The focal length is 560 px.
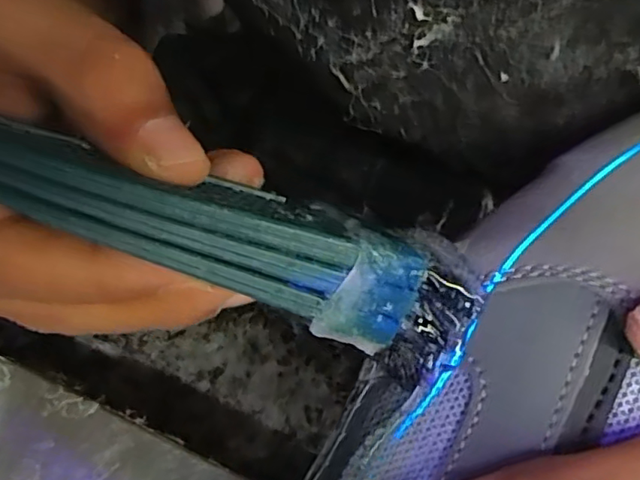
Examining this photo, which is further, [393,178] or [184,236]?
[393,178]

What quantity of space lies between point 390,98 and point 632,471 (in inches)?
5.34

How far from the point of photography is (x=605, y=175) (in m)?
0.136

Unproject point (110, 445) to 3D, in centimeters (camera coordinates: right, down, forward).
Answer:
(-8.7, 8.5, 22.3)

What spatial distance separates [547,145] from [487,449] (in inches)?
4.67

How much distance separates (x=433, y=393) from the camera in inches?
5.21

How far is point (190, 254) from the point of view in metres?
0.111

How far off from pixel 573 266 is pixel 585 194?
18mm

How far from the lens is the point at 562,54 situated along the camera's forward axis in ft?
0.539

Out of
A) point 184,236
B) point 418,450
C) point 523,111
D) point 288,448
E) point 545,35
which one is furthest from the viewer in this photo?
point 288,448

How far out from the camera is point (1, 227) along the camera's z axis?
105 mm

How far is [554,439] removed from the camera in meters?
0.120

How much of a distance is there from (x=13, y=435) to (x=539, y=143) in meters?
0.232

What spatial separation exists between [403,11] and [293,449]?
26.7 cm

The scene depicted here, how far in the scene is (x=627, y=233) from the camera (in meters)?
0.128

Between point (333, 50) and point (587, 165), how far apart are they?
82 millimetres

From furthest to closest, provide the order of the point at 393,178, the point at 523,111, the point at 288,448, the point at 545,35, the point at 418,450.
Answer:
the point at 288,448
the point at 393,178
the point at 523,111
the point at 545,35
the point at 418,450

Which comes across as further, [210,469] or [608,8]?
[210,469]

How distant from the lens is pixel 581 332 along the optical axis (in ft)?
0.404

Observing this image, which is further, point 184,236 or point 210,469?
point 210,469

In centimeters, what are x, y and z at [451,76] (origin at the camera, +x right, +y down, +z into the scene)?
(4.1, -5.3, 18.5)

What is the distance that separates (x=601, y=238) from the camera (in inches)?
5.07

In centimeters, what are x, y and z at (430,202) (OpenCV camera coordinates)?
(5.5, -2.0, 29.6)
